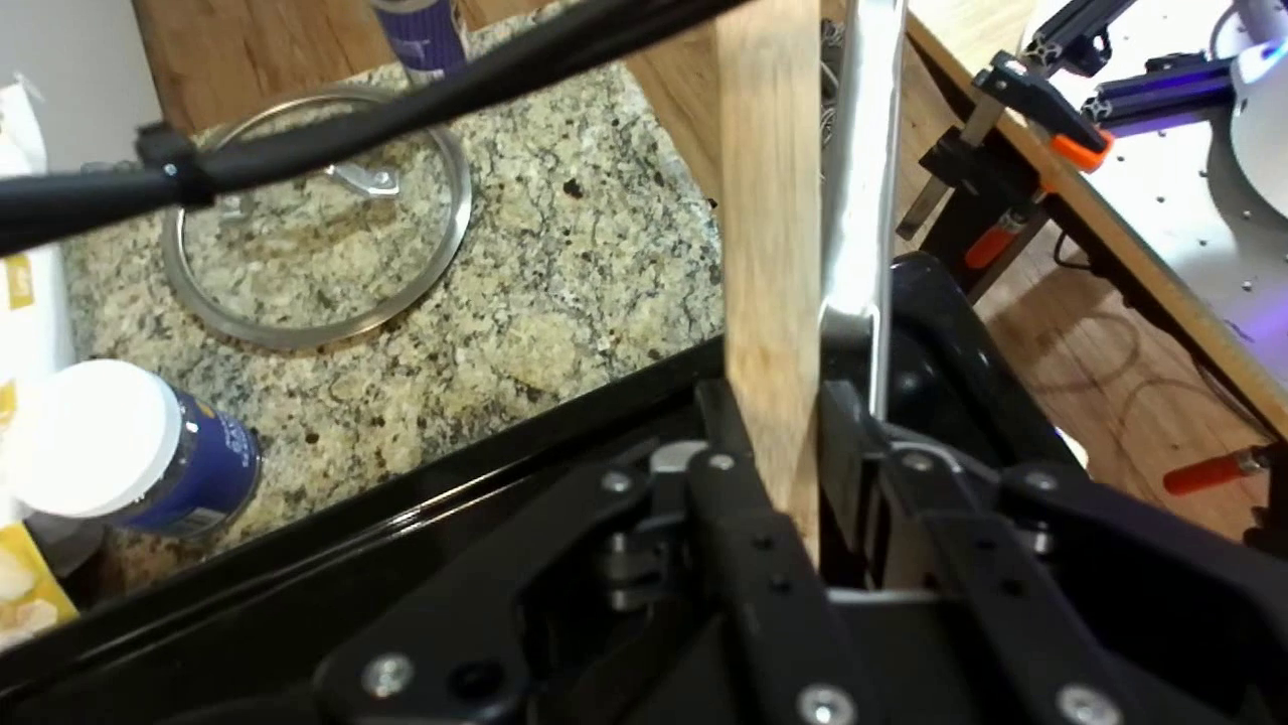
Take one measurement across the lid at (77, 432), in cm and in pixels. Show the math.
Physical span ~ 6.4 cm
Edge pixels: (24, 404), (160, 477)
Span in the image = sqrt((160 - 24)**2 + (477 - 404)**2) = 154 px
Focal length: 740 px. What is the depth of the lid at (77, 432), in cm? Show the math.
Distance = focal length * physical span / span in the image = 740 * 6.4 / 154 = 30.8 cm
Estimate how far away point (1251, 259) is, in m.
0.514
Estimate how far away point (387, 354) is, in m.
0.402
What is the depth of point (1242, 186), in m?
0.529
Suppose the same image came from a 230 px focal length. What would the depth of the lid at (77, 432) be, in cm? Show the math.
Distance = focal length * physical span / span in the image = 230 * 6.4 / 154 = 9.6 cm
